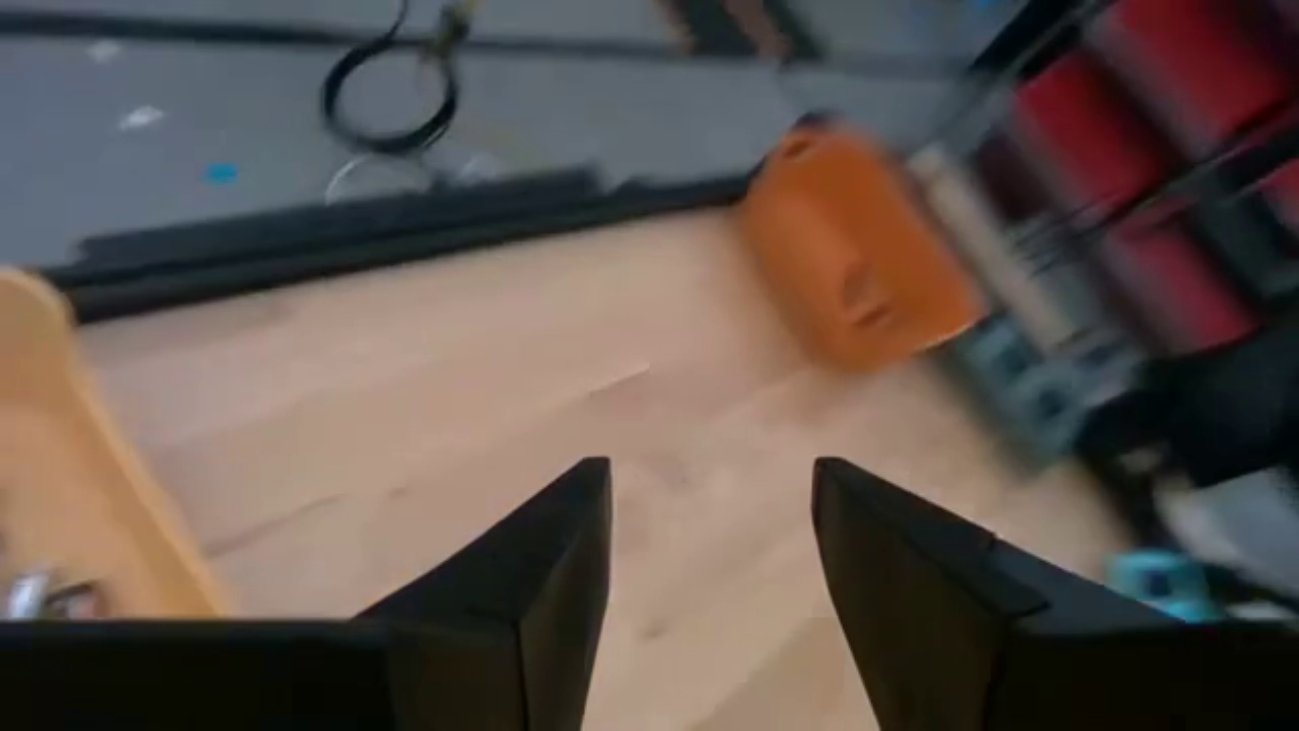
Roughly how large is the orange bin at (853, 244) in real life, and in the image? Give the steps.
Physical size ≈ 19.6 cm
Edge pixels: (778, 146), (916, 354)
Apparent size = √((916 − 778)² + (354 − 146)²) = 250 px
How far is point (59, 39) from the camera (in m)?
1.106
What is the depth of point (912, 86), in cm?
285.2
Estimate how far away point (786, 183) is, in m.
0.522
